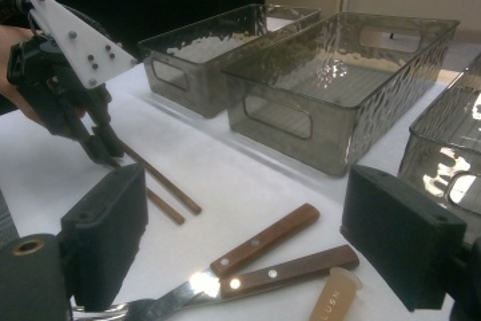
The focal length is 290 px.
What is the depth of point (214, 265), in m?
0.208
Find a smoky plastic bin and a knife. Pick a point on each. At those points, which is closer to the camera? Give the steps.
Smoky plastic bin: pixel (324, 90), depth ≈ 40.7 cm
Knife: pixel (305, 216), depth ≈ 23.4 cm
Comparison: 23.4 < 40.7
Answer: knife
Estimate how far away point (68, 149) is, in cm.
37.4
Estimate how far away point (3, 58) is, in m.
0.260
